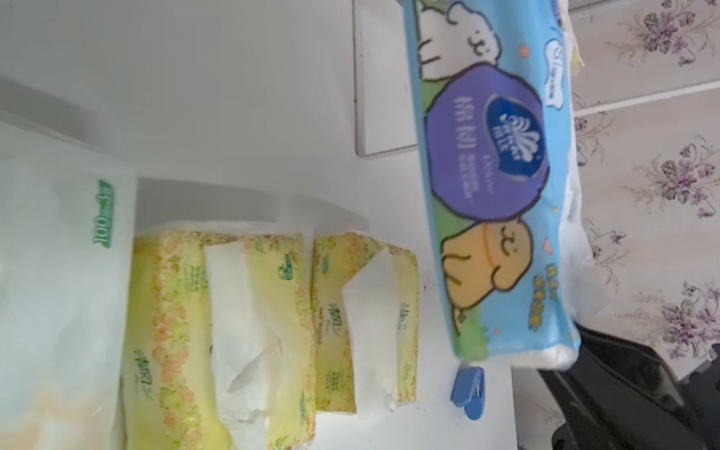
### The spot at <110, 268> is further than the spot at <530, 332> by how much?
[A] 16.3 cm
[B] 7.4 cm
[B] 7.4 cm

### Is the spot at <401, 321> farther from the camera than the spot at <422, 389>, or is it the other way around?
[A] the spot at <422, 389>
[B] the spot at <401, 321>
[A] the spot at <422, 389>

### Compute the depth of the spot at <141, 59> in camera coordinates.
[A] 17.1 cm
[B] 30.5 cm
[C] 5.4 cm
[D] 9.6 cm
[B] 30.5 cm

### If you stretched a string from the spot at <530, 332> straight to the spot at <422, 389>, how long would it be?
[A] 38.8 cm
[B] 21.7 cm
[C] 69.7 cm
[A] 38.8 cm

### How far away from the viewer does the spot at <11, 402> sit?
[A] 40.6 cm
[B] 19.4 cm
[B] 19.4 cm

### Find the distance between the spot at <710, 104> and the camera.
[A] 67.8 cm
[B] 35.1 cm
[A] 67.8 cm

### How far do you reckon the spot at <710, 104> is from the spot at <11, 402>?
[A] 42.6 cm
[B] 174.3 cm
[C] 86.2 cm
[C] 86.2 cm

